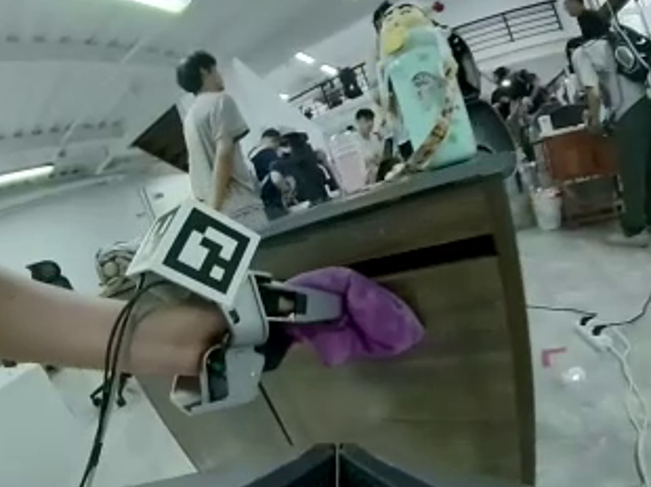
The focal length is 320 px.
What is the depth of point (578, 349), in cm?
98.7
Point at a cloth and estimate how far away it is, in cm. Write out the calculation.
Pixel: (355, 315)
Edge pixels: (357, 271), (357, 360)
Span in pixels = 360 − 271 = 89 px
Actual span ≈ 9.8 cm
Distance = focal length × actual span ÷ span in pixels = 320 × 9.8 ÷ 89 = 35.2 cm
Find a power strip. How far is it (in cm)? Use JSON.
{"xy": [605, 345], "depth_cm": 92.0}
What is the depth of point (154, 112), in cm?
370.7
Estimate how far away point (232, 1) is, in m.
2.286
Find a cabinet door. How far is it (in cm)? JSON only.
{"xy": [450, 345], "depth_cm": 33.3}
